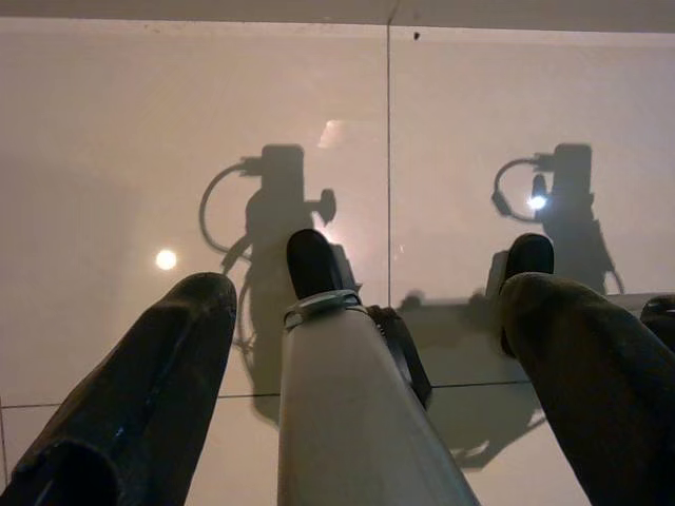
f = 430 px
<question>camera to pixel (327, 257) longer than camera to pixel (623, 350)? (Y/N)</question>
<answer>Y.</answer>
<question>Which is further off, pixel (141, 41) or pixel (534, 352)?</question>
<answer>Pixel (141, 41).</answer>
<question>What's the length of the vector from pixel (286, 190) to pixel (600, 343)? Use cm.</question>
<answer>57.5 cm.</answer>
<question>What's the distance to pixel (600, 343) from the camera position? Use cm.</question>
<answer>7.2 cm.</answer>
<question>How far from the camera would you say pixel (286, 190) is? Use cm.</question>
<answer>62.3 cm.</answer>
<question>Find the depth of pixel (192, 209). Use cm.</question>
<answer>61.5 cm.</answer>
